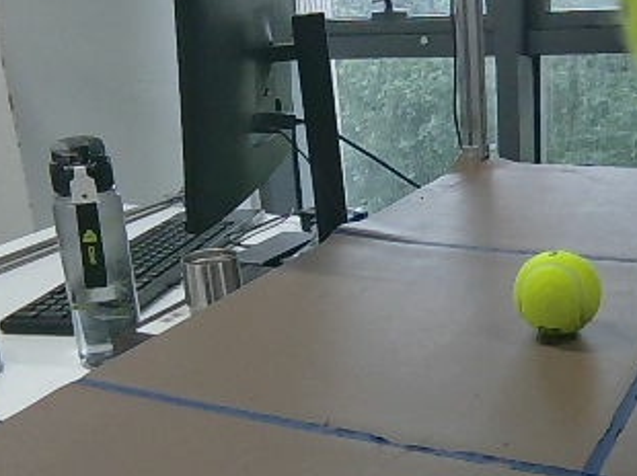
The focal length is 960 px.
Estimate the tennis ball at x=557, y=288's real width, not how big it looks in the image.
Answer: 66 mm
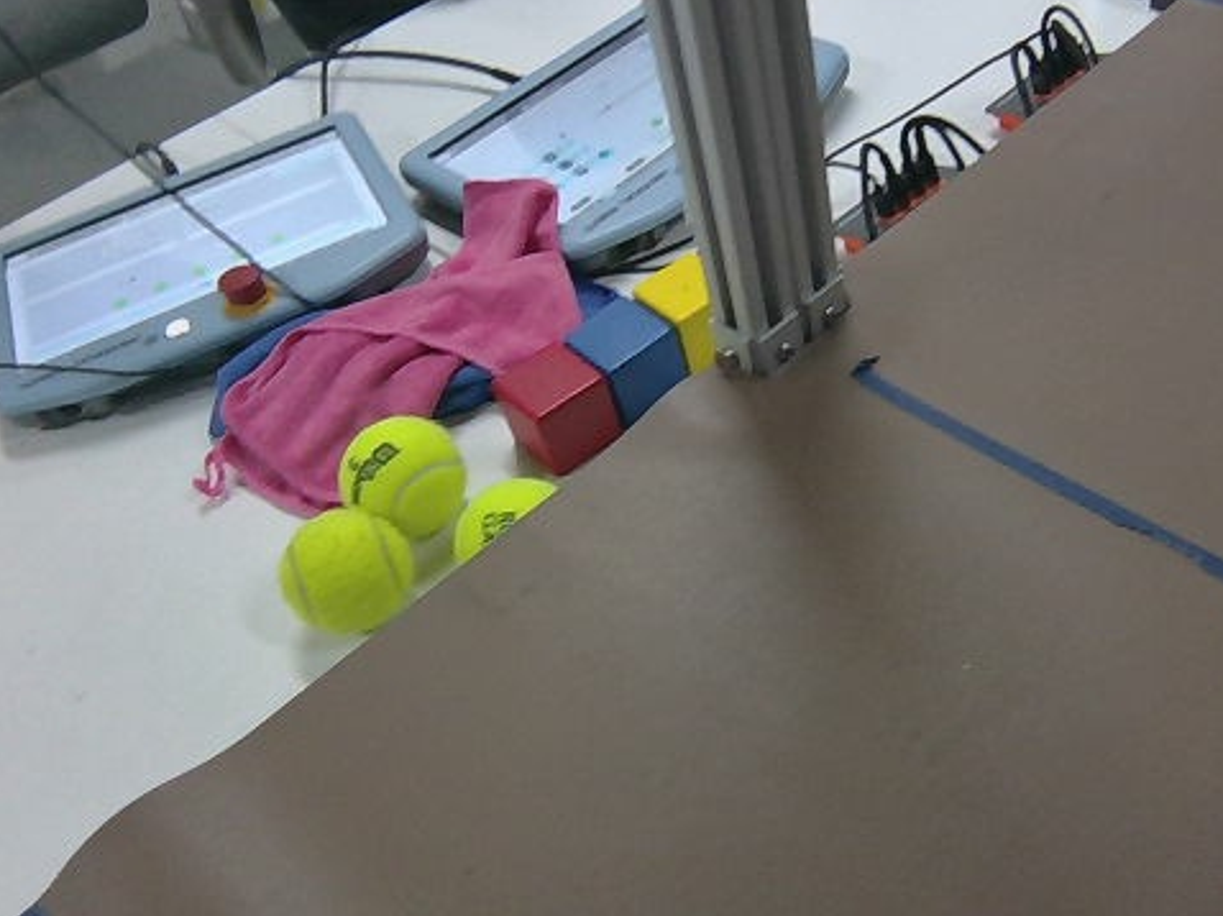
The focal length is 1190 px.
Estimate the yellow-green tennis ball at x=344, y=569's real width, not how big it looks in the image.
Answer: 64 mm
